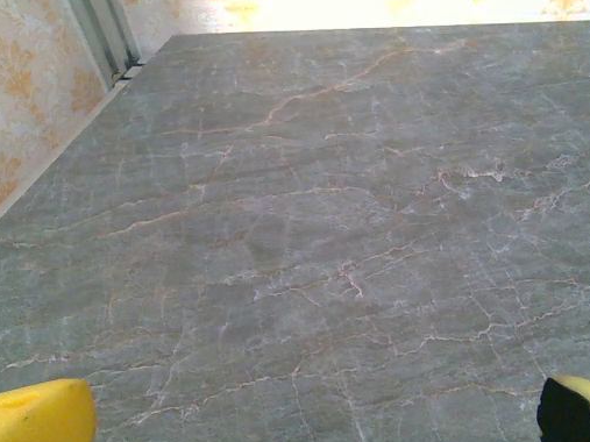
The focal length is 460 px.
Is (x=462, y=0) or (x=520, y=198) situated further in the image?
(x=462, y=0)

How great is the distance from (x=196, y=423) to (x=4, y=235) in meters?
0.182

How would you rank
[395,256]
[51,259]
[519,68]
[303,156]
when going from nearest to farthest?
1. [395,256]
2. [51,259]
3. [303,156]
4. [519,68]

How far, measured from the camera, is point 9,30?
0.379 meters

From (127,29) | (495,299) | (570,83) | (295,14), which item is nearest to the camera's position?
(495,299)

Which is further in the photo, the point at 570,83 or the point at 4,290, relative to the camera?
the point at 570,83

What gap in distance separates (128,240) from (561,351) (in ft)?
0.717

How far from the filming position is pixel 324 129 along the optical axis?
31.3 cm

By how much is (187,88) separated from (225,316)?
0.239 metres

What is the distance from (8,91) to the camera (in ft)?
1.248

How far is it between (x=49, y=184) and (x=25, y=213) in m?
0.028

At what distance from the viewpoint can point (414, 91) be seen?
1.097 ft

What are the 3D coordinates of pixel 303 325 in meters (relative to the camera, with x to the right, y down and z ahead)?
(0.004, 0.046, 0.201)

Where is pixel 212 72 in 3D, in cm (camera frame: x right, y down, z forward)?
(-7.1, -12.8, 40.1)

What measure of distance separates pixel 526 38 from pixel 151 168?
1.032 feet

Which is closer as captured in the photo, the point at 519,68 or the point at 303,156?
the point at 303,156

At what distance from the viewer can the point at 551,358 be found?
0.573 feet

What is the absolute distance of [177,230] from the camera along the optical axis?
25.8cm

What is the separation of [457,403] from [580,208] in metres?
0.129

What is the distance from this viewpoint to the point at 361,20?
42.8 centimetres

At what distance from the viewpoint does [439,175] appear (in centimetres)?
26.3

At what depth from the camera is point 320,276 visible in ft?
0.722

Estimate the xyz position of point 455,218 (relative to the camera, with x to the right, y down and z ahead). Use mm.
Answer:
(84, -1, 237)
